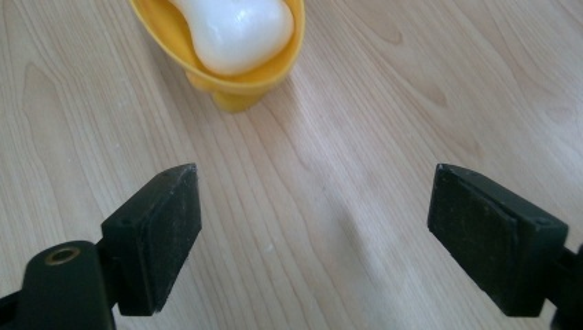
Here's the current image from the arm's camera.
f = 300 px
Q: nearer the camera? the surface at (464, 51) or the bowl
Return JSON.
A: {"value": "bowl"}
